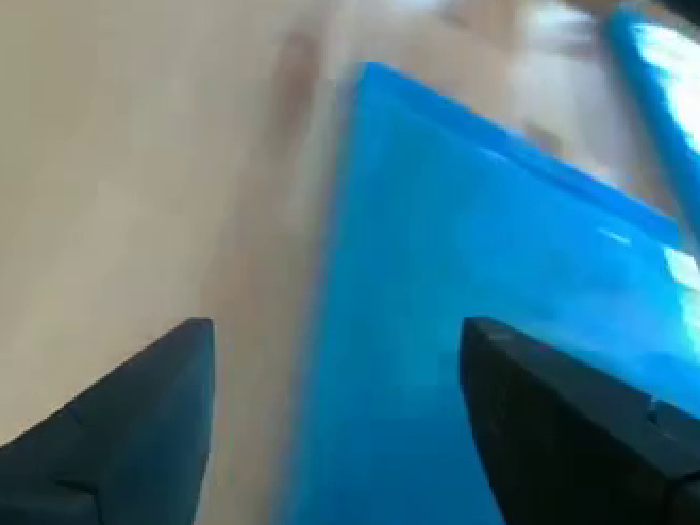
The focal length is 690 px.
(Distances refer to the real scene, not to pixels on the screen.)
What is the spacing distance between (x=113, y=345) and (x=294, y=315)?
4.6 cm

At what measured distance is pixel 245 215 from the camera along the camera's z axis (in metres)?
0.179

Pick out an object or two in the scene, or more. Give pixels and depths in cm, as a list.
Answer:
- blue case [407,330]: 18.7 cm

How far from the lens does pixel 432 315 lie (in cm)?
19.5

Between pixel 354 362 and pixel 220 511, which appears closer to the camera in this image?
pixel 220 511

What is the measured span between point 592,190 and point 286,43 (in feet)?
0.436

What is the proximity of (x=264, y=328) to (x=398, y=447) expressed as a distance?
0.136ft

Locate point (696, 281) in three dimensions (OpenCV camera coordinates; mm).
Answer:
(132, 7, 281)

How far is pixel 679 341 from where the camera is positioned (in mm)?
251

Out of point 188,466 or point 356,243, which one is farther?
point 356,243

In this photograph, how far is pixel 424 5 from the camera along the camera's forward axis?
0.983ft

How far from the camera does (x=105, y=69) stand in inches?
7.14

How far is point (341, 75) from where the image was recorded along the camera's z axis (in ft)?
0.778

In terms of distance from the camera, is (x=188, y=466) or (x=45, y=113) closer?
(x=188, y=466)

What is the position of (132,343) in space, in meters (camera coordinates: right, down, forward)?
(-0.046, 0.017, 0.143)

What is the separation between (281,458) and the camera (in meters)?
0.147

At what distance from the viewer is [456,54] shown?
11.37 inches
